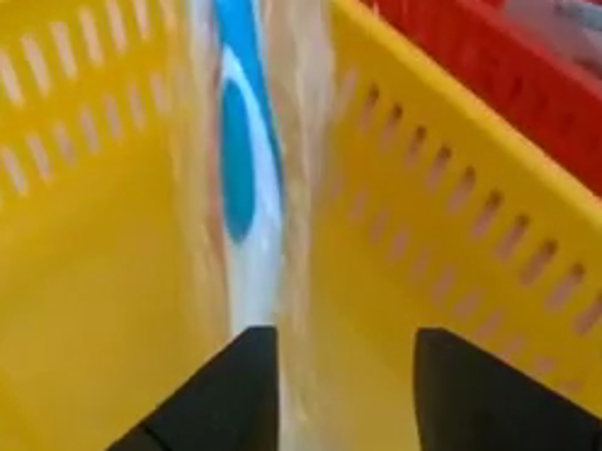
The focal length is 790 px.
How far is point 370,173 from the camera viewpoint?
0.593 ft

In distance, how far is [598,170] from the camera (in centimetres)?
17.7

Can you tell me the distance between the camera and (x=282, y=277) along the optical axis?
134 millimetres

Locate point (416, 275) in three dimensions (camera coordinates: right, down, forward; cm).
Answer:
(2.7, 1.2, 18.5)

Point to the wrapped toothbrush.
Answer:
(292,425)

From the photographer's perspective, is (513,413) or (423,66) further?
(423,66)

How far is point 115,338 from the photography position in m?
0.178

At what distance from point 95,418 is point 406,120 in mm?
92

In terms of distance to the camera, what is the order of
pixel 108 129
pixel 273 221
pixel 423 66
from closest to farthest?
pixel 273 221, pixel 423 66, pixel 108 129

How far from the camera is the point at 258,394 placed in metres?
0.085

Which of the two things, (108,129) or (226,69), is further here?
(108,129)

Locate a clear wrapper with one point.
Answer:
[234, 105]

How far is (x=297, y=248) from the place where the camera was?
0.139 meters

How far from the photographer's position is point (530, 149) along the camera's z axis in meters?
0.148

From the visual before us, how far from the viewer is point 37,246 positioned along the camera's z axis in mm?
188

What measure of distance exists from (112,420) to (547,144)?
11.6 centimetres

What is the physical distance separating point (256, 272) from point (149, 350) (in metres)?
0.057

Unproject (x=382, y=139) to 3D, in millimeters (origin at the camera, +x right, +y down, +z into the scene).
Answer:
(18, -19, 173)

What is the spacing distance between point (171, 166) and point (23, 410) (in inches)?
2.83
